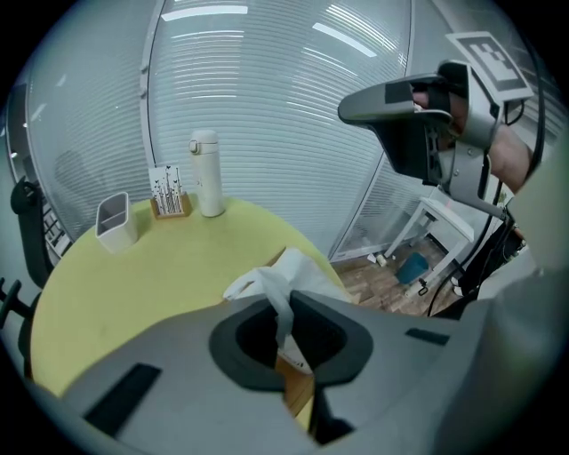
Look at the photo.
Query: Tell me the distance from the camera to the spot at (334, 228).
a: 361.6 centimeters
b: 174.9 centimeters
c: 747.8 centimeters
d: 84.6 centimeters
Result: d
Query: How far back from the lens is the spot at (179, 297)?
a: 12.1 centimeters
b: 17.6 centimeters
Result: b
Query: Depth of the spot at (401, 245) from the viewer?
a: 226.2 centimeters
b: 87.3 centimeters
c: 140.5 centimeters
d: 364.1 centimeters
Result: c
